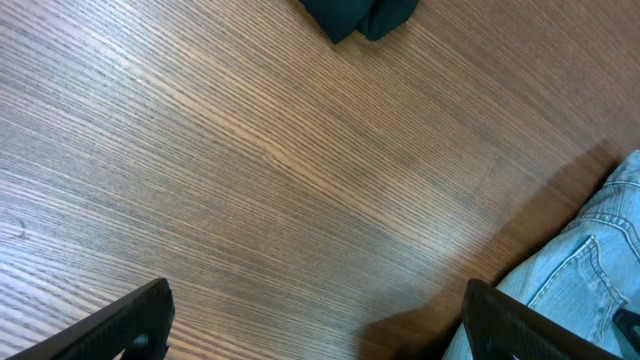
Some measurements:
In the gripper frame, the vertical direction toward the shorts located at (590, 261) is down.
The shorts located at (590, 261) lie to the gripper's right.
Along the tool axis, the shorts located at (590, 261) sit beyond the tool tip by 5.8 inches.
